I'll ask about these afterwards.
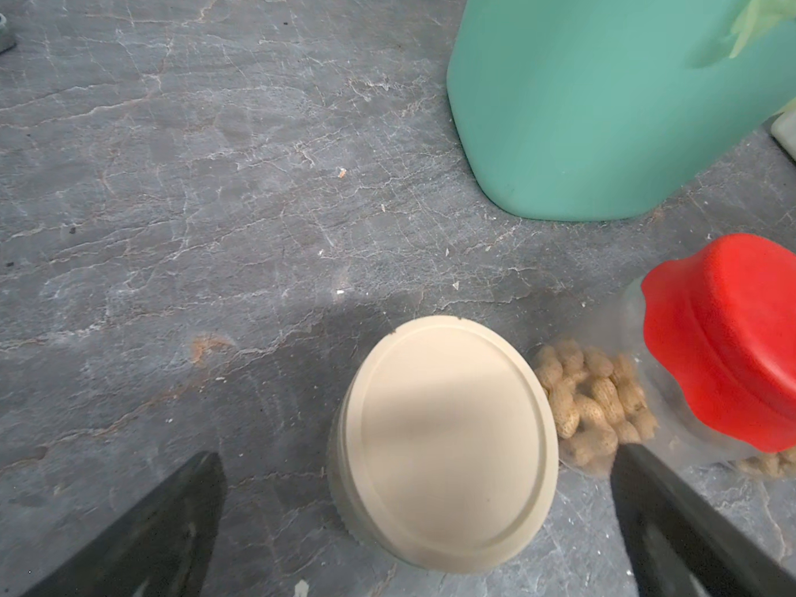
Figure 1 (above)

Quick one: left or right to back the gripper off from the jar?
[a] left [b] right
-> a
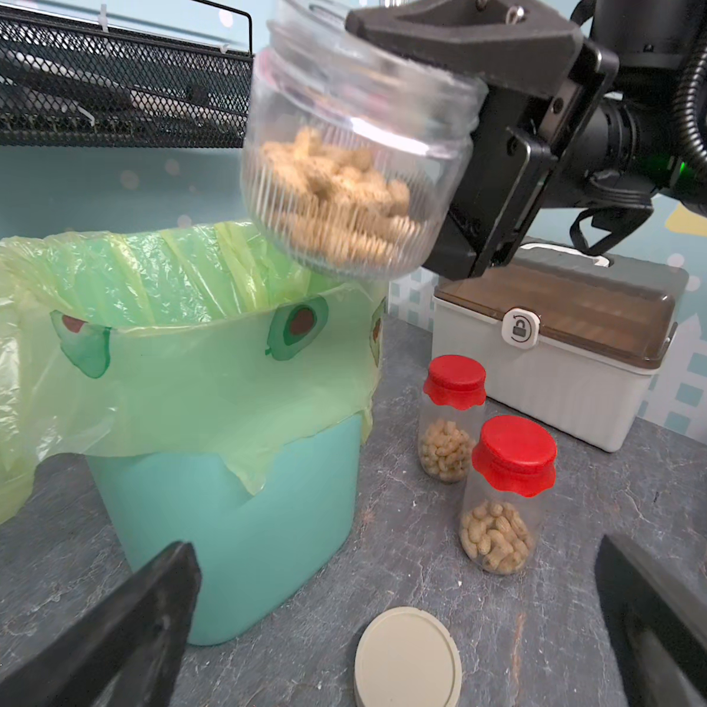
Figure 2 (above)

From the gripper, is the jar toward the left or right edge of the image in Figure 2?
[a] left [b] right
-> b
